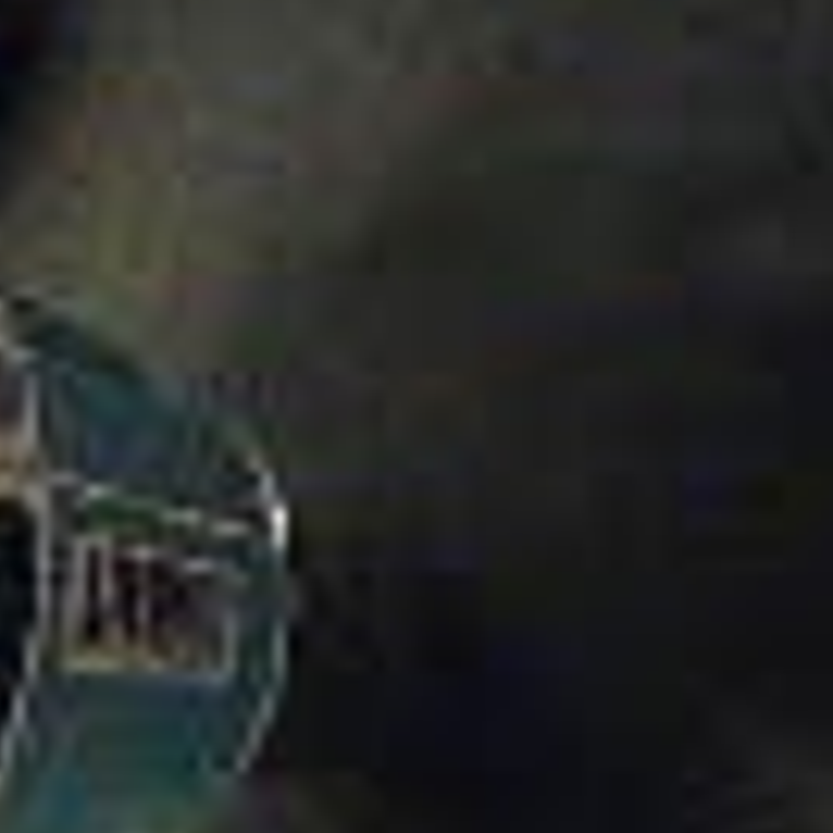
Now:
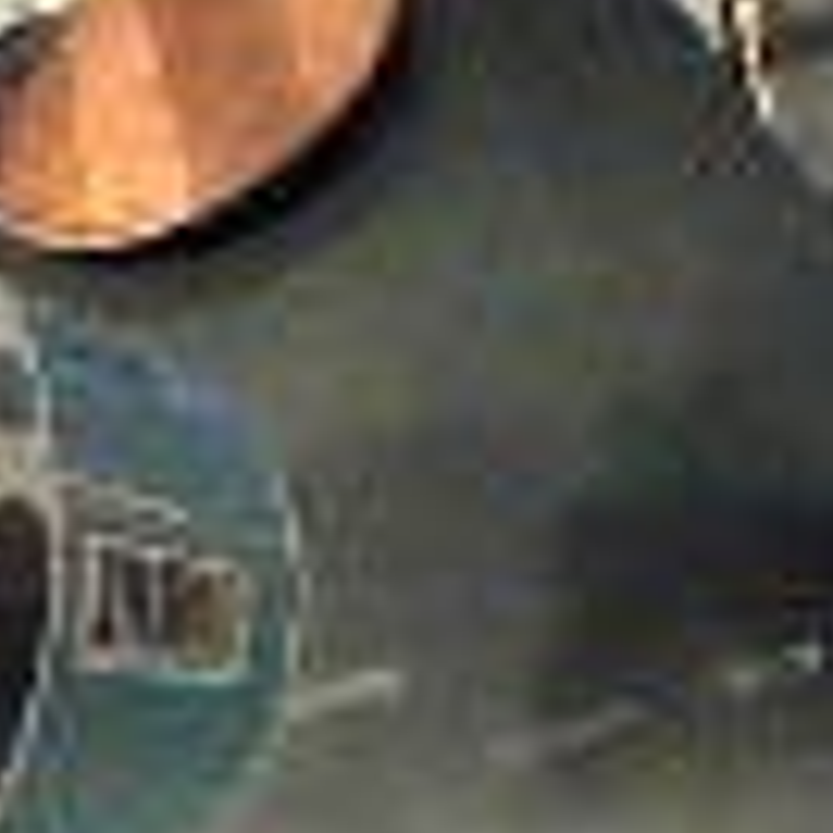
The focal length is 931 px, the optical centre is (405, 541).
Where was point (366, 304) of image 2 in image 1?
[35, 286]
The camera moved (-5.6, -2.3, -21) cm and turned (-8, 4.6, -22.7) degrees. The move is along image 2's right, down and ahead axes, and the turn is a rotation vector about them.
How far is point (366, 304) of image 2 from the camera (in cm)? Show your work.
In image 1: (35, 286)
Lens distortion: too large to triangulate
Depth ≈ 41.5 cm
